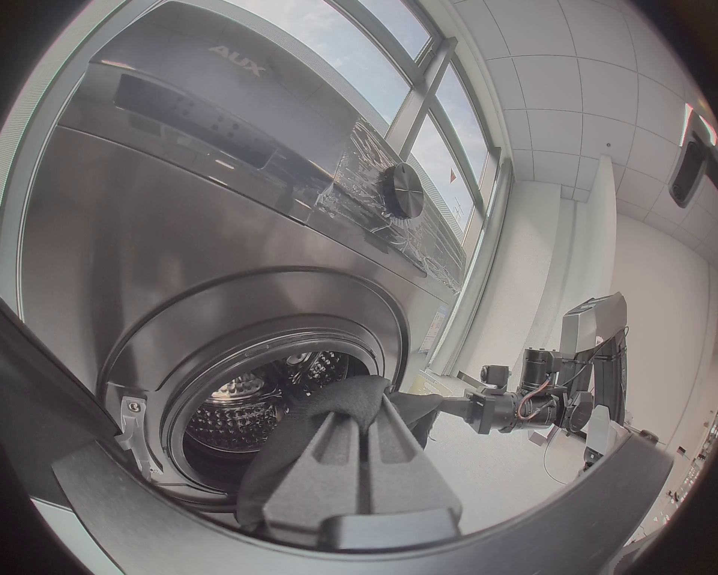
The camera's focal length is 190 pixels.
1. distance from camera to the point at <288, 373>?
about 0.564 m
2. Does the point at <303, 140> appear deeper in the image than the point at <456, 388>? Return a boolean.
false
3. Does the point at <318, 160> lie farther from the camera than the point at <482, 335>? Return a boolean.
false
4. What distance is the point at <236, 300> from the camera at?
about 0.133 m
